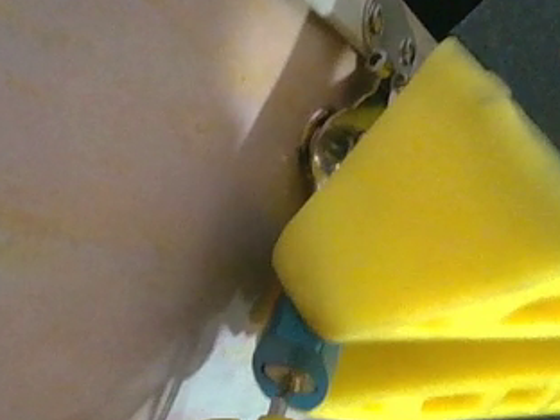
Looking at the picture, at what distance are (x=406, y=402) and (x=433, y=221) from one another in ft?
0.124

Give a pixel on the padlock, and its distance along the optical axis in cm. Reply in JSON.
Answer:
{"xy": [297, 359], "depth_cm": 9.9}

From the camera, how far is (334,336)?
0.090m

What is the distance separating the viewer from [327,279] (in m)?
0.089

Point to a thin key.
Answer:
(277, 404)

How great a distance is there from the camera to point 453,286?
8.3cm

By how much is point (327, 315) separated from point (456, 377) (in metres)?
0.029

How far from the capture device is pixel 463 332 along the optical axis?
0.296 feet

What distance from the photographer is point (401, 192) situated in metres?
0.088

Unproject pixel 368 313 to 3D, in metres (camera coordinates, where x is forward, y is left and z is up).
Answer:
(0.086, -0.011, -0.012)

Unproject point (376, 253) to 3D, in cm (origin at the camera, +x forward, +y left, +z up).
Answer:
(8.7, -1.2, -0.5)

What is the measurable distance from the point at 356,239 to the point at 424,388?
3.1 cm

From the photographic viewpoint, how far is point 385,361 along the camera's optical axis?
108mm

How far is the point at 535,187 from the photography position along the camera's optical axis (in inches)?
3.21

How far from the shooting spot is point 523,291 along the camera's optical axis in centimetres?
8.1

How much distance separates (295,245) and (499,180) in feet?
0.087
